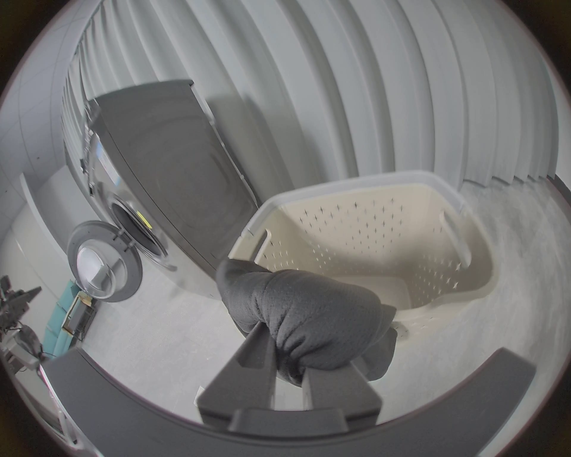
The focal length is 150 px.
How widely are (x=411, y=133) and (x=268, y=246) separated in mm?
717

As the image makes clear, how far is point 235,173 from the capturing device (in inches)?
23.60

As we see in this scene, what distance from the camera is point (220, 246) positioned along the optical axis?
495mm

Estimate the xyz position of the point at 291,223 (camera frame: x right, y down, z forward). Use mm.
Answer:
(12, -11, 412)

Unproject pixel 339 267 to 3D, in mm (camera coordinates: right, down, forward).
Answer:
(176, 130, 492)

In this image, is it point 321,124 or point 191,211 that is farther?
point 321,124

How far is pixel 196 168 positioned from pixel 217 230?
21.5 centimetres

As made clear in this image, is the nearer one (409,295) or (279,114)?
(409,295)

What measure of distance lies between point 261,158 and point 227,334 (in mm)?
822

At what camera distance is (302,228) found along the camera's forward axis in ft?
1.389

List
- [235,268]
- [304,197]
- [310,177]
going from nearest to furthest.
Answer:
[235,268], [304,197], [310,177]

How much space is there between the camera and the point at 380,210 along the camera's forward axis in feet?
1.021

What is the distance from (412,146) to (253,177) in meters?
0.763

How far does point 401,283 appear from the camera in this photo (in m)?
0.404

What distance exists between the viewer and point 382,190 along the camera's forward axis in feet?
0.927

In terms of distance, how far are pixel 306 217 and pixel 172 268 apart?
0.599 m

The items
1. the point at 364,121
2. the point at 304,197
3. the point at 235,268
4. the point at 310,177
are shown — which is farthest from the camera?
the point at 310,177

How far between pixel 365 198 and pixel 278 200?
0.665 ft

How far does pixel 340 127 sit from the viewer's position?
0.552 metres

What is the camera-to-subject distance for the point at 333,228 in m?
0.390

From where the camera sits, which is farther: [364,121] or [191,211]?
[364,121]

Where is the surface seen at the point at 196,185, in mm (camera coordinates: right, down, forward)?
(-280, -131, 430)

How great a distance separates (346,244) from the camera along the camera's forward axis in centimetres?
41.5
